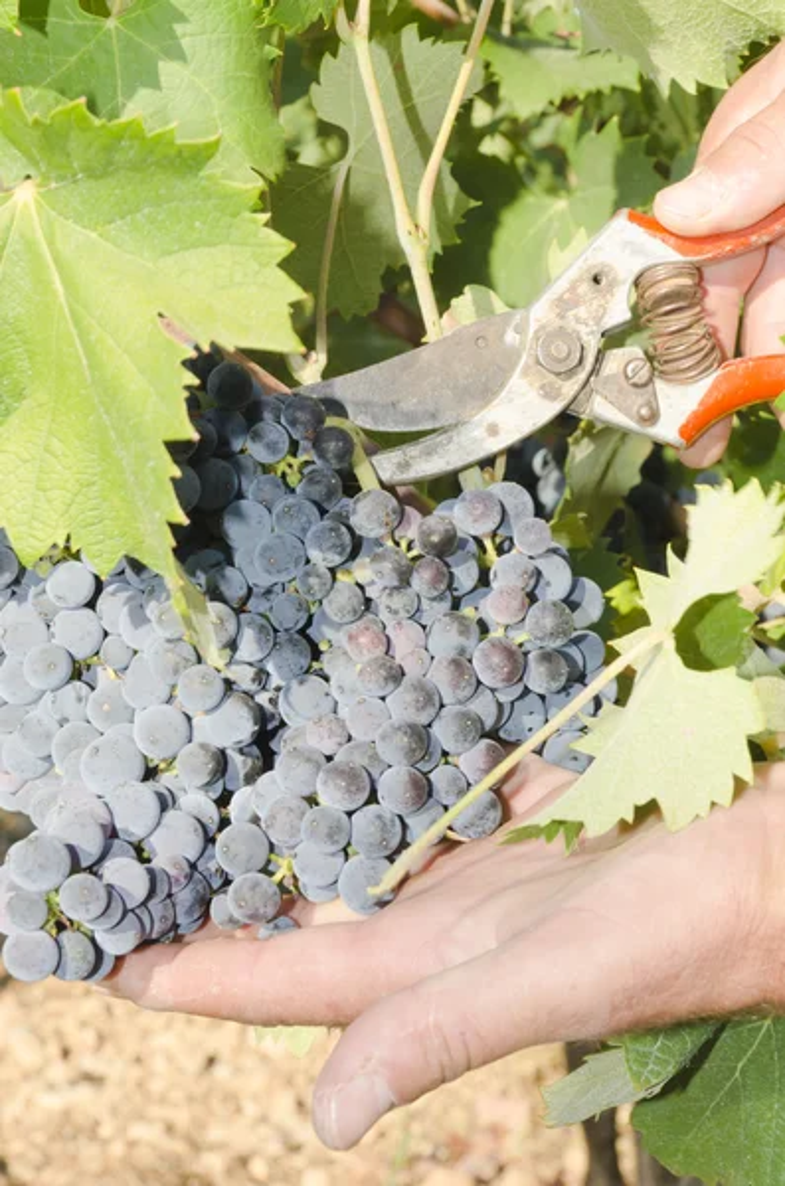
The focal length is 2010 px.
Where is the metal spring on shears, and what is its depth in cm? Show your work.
Location: (677, 323)
Endpoints: (661, 263), (691, 382)
Apparent size = √((691 - 661)² + (382 - 263)²) = 123 px
Actual size ≈ 2.9 cm
Depth = focal length × actual size / apparent size = 2010 × 2.9 / 123 = 47.4 cm
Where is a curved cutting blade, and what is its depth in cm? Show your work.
Location: (434, 378)
Endpoints: (303, 394), (524, 344)
Apparent size = √((524 - 303)² + (394 - 344)²) = 227 px
Actual size ≈ 5.3 cm
Depth = focal length × actual size / apparent size = 2010 × 5.3 / 227 = 46.9 cm
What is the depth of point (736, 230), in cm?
47.5
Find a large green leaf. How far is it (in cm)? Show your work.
Location: (364, 170)
Endpoints: (327, 303), (416, 28)
Apparent size = √((416 - 327)² + (303 - 28)²) = 289 px
Actual size ≈ 7.8 cm
Depth = focal length × actual size / apparent size = 2010 × 7.8 / 289 = 54.2 cm
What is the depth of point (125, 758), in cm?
44.1
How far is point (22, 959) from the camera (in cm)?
43.4
